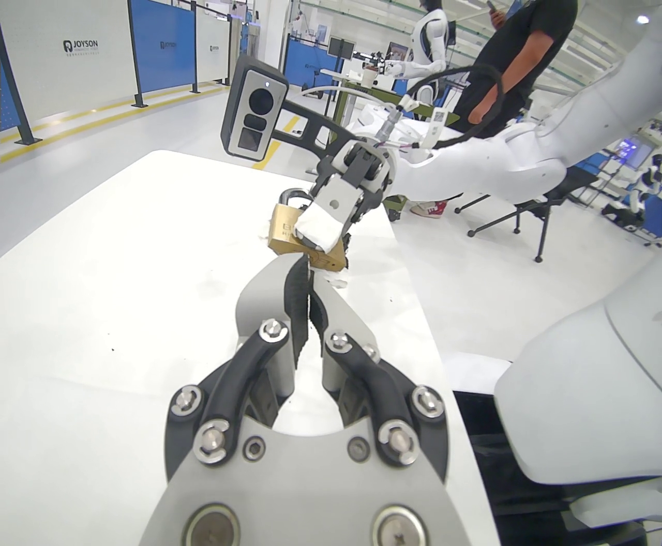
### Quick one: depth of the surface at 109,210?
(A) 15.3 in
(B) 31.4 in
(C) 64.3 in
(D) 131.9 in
(A) 15.3 in

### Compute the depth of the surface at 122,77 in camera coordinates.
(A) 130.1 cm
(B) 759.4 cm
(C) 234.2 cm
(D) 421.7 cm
(C) 234.2 cm

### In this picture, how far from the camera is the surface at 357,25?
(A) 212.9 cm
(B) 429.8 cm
(B) 429.8 cm

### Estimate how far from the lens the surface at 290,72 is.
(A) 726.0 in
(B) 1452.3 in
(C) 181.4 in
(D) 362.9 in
(C) 181.4 in

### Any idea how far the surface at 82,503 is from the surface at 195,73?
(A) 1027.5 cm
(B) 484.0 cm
(B) 484.0 cm

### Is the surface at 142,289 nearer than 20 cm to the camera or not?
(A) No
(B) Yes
(A) No

